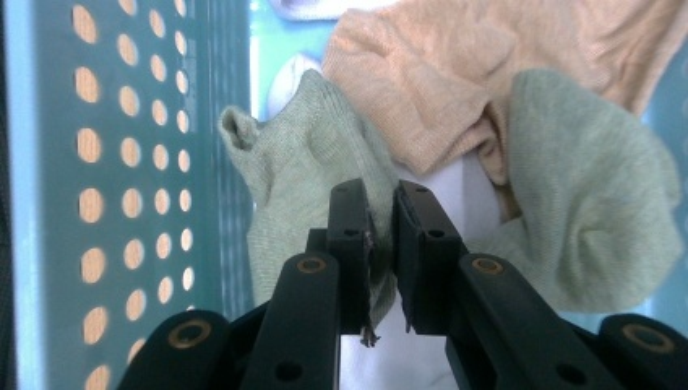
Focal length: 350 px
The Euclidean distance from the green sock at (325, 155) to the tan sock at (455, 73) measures 2.9 inches.
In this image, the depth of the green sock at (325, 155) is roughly 4.0 inches.
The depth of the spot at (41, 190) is 3.0 inches.
